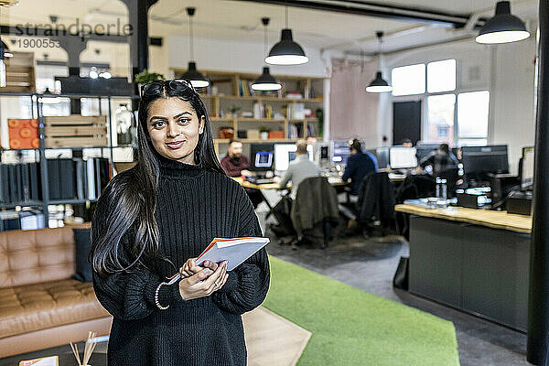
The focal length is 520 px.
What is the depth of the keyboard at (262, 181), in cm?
725.8
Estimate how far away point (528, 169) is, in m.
4.582
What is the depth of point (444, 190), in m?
5.004
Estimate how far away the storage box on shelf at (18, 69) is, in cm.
406.2
